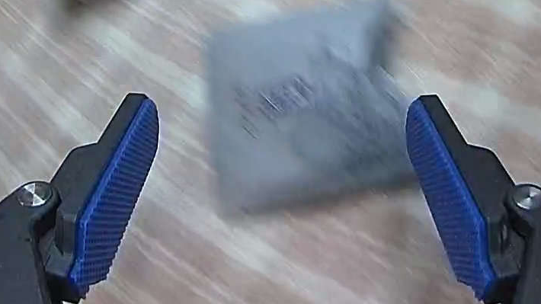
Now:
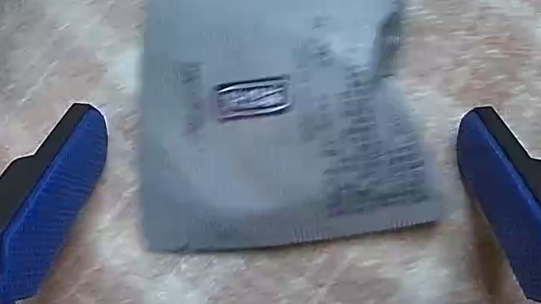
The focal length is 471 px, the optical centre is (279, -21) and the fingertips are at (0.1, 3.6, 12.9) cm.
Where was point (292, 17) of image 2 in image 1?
[301, 37]
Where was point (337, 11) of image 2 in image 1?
[331, 28]
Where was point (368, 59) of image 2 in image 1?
[359, 58]
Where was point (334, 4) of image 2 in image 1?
[329, 23]
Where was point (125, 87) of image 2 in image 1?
[195, 106]
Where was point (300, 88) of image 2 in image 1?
[315, 86]
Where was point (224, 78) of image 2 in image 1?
[263, 88]
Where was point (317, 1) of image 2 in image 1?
[316, 23]
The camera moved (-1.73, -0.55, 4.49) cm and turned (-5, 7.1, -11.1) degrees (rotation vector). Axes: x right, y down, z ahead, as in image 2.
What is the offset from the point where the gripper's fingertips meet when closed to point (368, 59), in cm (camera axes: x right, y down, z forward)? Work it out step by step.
Match in image 1: (359, 58)
Lens distortion: small
Without the rotation = (359, 58) rotated by (5, -7.1, 11.1) degrees = (287, 24)
Shift in x = 287 - 368 = -81 px
Pixels from centre = 287 - 279 = 8 px
Depth = (focal length × move right - pixels from centre × move ahead) / shift = (471 × (-1.73) - 8 × 4.49) / (-81) = (-814.83 - 35.92) / (-81) = -850.75 / (-81) = 10.5 cm
Right of the camera = (x - centre x) × depth / focal length = (368 - 279) × 10.5 / 471 = 2.0 cm
Down from the camera = (y - centre y) × depth / focal length = (59 - (-21)) × 10.5 / 471 = 1.8 cm
Offset = (right, down, depth) - fingertips = (2.0, 1.8, 10.5) - (0.1, 3.6, 12.9) = (1.9, -1.8, -2.4) cm
Between the fingers? no
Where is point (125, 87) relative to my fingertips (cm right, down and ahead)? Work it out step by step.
Match in image 1: (195, 106)
Lens distortion: small
Without the rotation = (195, 106) rotated by (5, -7.1, 11.1) degrees = (116, 42)
Shift in y = 42 - 87 = -45 px
Pixels from centre = 42 - (-21) = 63 px
Depth = (focal length × move down - pixels from centre × move ahead) / shift = (471 × (-0.55) - 63 × 4.49) / (-45) = (-259.05 - 282.87) / (-45) = -541.92 / (-45) = 12.0 cm
Right of the camera ≈ -4.2 cm
Down from the camera ≈ 2.9 cm
Offset = (right, down, depth) - fingertips = (-4.2, 2.9, 12.0) - (0.1, 3.6, 12.9) = (-4.3, -0.7, -0.9) cm
Between the fingers? maybe
